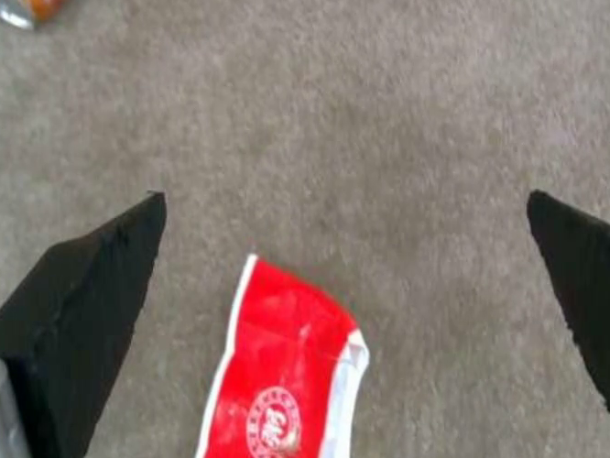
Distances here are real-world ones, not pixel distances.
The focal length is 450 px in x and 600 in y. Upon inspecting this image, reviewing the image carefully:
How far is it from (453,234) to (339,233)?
97 mm

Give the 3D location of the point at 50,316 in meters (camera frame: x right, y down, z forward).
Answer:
(-0.045, 0.011, 0.079)

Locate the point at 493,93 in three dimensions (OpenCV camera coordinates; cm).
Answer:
(17.5, -9.4, 40.8)

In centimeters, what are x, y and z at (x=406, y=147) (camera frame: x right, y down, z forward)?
(8.9, -5.4, 38.9)

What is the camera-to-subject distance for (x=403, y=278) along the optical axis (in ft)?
1.183

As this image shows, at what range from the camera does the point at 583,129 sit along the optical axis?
1.328ft

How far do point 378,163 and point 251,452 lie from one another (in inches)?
7.93

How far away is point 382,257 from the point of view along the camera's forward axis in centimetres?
36.4

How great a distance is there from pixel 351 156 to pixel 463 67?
0.435 feet

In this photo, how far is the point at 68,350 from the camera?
82 millimetres

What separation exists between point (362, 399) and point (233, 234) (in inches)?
5.50

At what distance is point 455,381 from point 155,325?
0.232 m

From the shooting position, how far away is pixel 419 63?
0.412 metres

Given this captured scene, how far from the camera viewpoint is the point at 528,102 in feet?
1.339

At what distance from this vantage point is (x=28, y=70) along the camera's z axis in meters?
0.397

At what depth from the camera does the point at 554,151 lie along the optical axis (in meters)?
0.397

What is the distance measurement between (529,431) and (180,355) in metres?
0.268

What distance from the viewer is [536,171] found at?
39.0 cm
